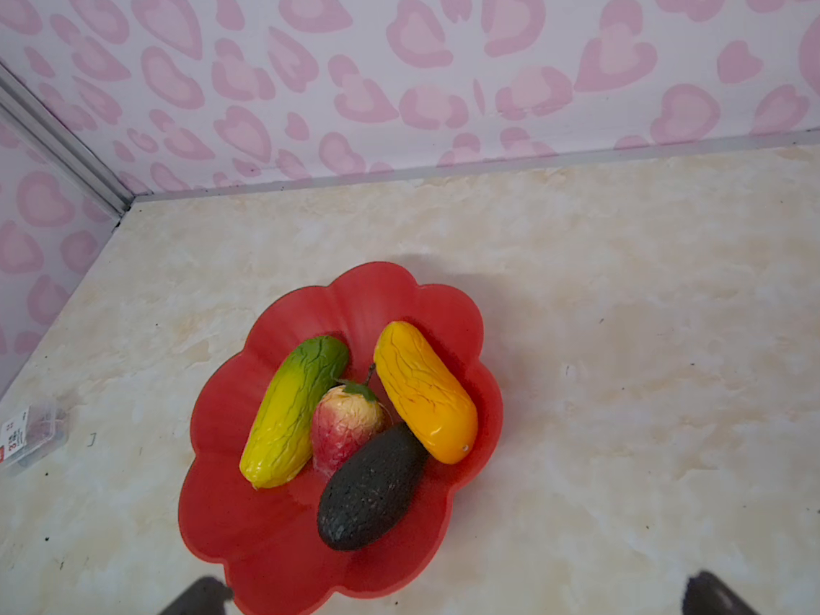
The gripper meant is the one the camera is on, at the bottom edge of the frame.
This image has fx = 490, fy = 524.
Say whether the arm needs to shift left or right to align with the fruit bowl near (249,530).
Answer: left
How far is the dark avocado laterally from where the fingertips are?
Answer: left by 5 cm
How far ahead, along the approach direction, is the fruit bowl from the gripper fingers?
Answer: approx. 19 cm
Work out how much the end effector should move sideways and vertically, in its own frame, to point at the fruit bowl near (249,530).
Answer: left by 14 cm, down by 19 cm
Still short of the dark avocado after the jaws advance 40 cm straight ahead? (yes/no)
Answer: no
